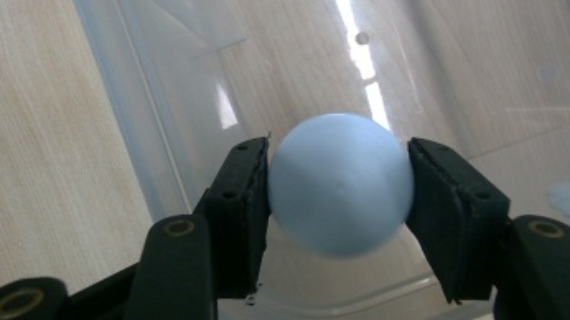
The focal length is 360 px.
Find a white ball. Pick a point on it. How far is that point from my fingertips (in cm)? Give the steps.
Where the fingertips would meet: pixel (335, 170), depth ~ 11.2 cm
White ball: pixel (340, 170), depth ~ 8.8 cm
Ahead = object depth - fingertip depth = 8.8 - 11.2 = -2.4 cm
Right of the fingertips ~ -0.1 cm
Down from the fingertips ~ -0.2 cm
Total distance = sqrt(ahead**2 + right**2 + down**2) = sqrt((-2.4)**2 + (-0.1)**2 + (-0.2)**2) = 2.4 cm
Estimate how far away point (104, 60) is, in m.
0.170
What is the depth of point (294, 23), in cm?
16.9
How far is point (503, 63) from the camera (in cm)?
17.0
